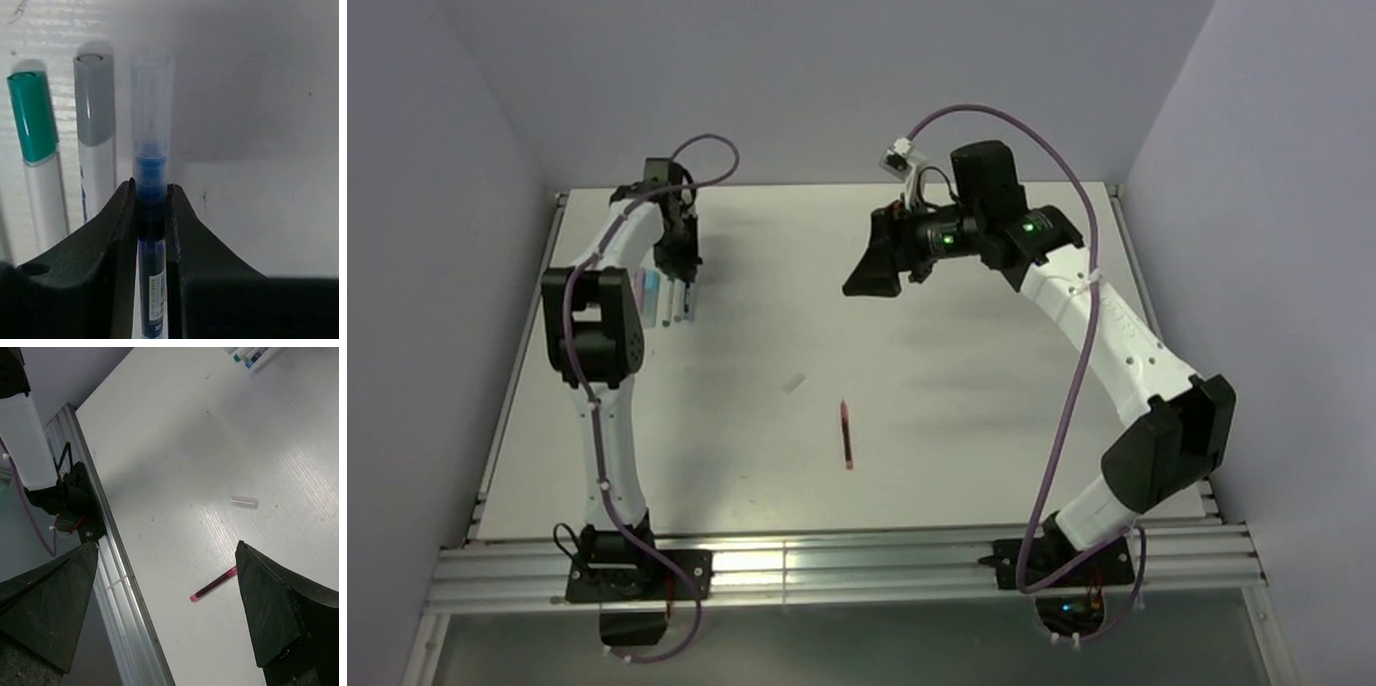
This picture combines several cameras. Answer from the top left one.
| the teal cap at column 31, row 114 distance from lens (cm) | 15 |
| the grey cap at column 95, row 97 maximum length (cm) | 4 |
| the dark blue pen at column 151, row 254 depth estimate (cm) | 14 |
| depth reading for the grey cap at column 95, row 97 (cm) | 15 |
